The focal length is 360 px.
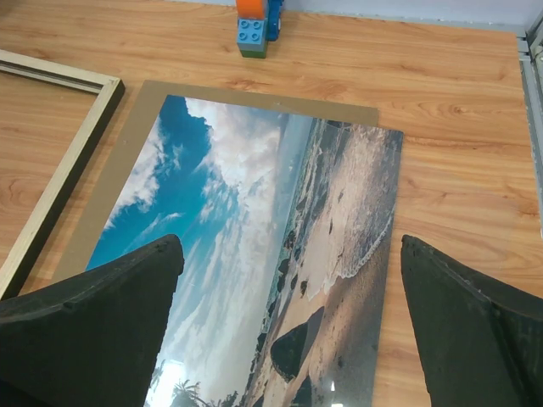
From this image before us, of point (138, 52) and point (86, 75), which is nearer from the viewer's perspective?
point (86, 75)

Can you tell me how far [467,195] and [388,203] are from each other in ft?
0.294

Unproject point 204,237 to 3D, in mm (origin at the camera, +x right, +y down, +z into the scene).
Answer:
(-69, 36, 387)

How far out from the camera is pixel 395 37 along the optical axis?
49.3cm

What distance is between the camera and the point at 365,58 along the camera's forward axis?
0.480m

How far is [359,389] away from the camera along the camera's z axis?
310 millimetres

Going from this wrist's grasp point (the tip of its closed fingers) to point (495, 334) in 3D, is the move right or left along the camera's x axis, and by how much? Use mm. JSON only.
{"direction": "right", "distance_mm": 38}

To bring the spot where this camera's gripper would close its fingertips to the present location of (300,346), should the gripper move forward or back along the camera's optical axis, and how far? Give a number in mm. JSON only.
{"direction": "forward", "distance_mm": 180}

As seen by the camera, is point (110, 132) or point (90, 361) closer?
point (90, 361)

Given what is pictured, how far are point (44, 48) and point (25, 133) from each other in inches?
5.86

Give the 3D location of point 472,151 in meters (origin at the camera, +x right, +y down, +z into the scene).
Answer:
(0.235, -0.061, 0.405)

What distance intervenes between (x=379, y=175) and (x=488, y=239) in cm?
13.1

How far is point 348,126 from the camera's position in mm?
430

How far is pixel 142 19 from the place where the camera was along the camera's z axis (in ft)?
1.805

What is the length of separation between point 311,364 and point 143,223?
0.225 m

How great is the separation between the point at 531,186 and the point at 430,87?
0.563ft

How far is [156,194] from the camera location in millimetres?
415

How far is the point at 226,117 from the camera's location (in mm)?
452

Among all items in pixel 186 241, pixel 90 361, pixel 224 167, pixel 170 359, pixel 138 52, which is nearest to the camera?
pixel 90 361

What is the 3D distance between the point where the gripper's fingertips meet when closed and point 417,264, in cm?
5.1

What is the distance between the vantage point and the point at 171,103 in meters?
0.469

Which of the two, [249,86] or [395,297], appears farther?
[249,86]

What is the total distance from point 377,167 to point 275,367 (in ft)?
0.766

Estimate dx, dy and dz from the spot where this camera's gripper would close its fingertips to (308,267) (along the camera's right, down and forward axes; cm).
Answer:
(3.0, 4.7, 21.2)

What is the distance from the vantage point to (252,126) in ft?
1.451

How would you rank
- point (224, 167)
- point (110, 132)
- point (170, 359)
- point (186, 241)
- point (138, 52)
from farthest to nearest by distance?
1. point (138, 52)
2. point (110, 132)
3. point (224, 167)
4. point (186, 241)
5. point (170, 359)

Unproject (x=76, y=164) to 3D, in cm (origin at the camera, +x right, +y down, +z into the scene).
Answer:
(-21.7, -4.4, 42.7)
